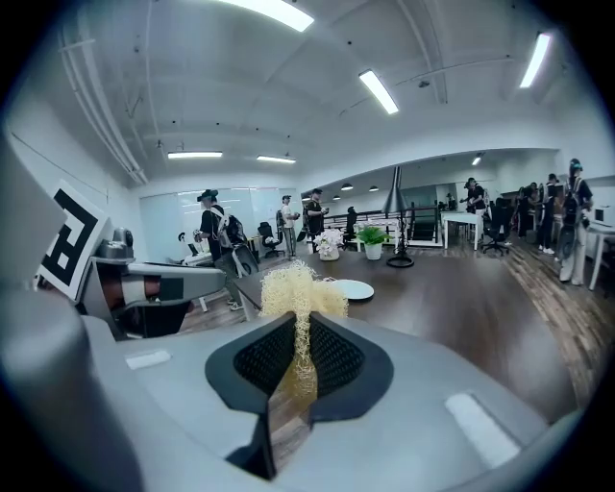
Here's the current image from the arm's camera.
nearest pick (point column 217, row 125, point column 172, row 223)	point column 217, row 125
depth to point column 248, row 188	4.4 metres
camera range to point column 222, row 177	3.9 metres
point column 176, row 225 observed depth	3.2 metres
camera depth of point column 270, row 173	4.8 metres
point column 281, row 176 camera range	5.1 metres
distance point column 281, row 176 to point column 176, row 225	3.8 metres
